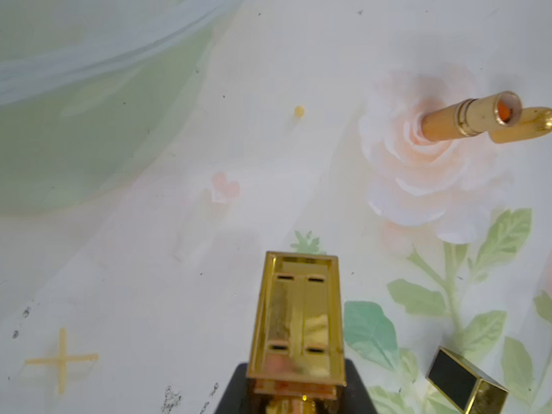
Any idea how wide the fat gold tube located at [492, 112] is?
0.018 m
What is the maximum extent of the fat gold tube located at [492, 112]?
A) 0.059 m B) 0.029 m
A
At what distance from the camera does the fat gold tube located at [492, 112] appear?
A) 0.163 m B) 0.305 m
A
